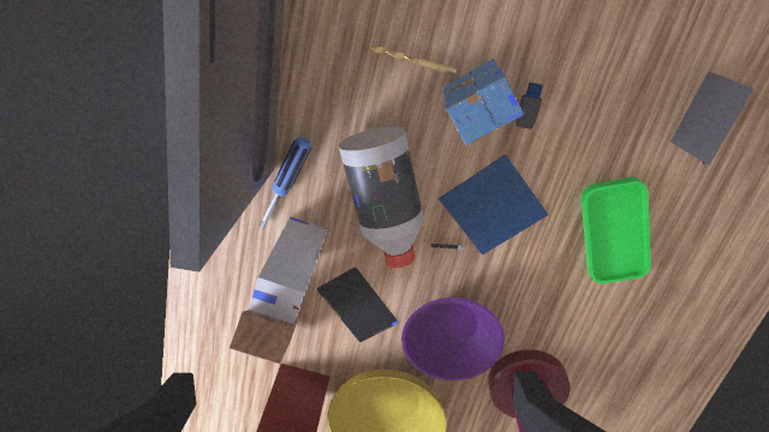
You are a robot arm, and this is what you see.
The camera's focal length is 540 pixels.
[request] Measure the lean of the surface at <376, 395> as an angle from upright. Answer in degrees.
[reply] 90
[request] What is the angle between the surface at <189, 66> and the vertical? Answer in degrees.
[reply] 90
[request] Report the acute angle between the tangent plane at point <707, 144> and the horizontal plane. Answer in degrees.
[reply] 79
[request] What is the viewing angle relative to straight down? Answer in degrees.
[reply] 26
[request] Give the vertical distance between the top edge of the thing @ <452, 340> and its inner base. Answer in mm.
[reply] 29
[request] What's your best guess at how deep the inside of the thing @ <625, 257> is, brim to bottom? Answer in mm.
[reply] 8
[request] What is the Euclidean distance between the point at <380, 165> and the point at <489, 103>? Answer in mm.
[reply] 107
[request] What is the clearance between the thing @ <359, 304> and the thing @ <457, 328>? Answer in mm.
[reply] 23
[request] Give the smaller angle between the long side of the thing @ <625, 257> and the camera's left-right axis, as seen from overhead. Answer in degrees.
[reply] 77
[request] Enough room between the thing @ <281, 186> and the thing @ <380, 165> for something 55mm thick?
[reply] no
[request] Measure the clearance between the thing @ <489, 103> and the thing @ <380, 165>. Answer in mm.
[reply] 46
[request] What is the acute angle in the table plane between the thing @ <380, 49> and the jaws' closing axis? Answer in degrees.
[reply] 15
